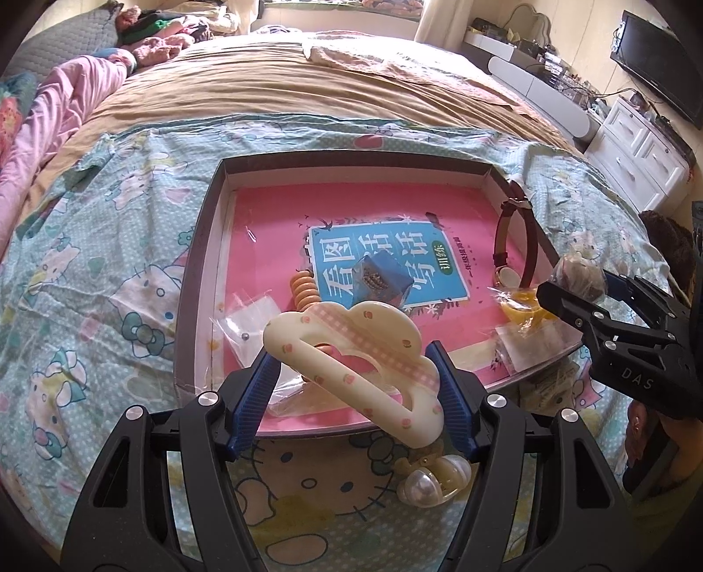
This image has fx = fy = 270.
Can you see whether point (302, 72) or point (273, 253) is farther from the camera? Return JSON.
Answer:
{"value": "point (302, 72)"}
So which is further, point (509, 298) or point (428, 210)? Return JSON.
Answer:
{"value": "point (428, 210)"}
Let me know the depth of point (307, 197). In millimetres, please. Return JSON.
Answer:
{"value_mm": 245}
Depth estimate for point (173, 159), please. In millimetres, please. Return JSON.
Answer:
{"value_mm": 274}
